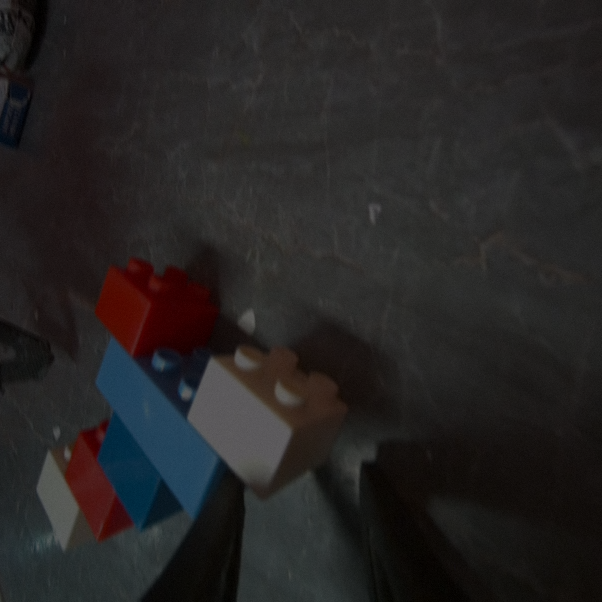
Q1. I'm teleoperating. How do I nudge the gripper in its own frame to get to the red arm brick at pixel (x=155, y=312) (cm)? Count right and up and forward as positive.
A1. (-4.9, +3.2, +3.6)

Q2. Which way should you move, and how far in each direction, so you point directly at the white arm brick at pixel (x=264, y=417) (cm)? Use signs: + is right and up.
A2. (-0.9, +2.7)

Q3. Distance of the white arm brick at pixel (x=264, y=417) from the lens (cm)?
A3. 8.1

